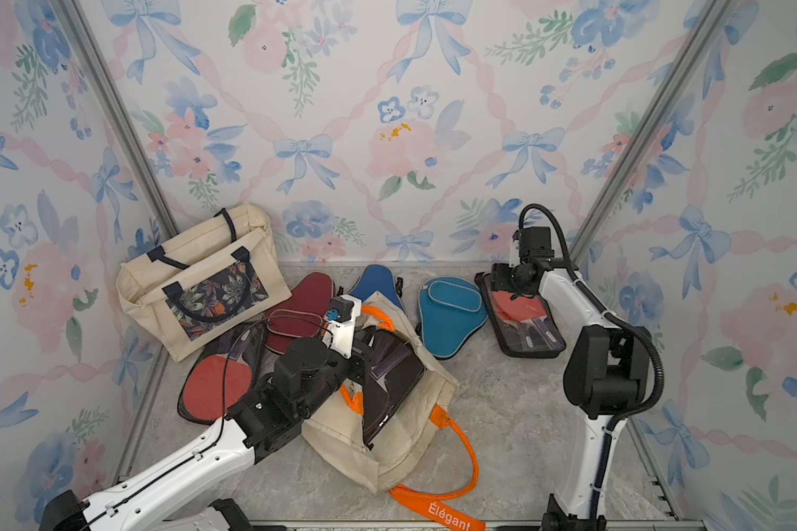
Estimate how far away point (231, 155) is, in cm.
98.9
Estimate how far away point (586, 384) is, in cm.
57.9
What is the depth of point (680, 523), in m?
0.83
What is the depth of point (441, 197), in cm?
108.7
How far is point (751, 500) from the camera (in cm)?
68.7
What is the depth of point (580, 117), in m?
0.92
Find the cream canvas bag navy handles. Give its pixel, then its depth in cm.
(189, 287), 95.7 cm
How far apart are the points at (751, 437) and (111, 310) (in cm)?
125.8
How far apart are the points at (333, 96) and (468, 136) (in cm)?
33.3
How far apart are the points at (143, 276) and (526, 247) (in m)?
0.85
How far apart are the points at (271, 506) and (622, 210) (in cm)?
110.8
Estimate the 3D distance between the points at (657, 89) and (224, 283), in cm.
108.3
